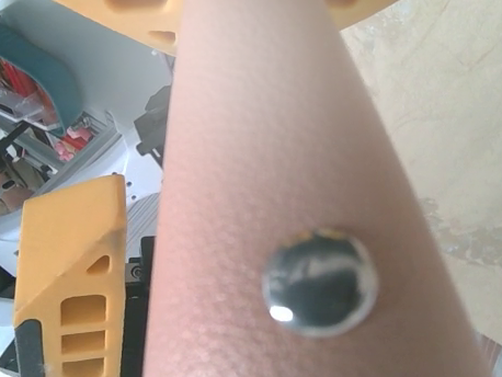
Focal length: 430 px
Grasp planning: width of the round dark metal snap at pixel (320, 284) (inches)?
0.5 in
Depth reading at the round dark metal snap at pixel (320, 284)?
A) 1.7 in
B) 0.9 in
A
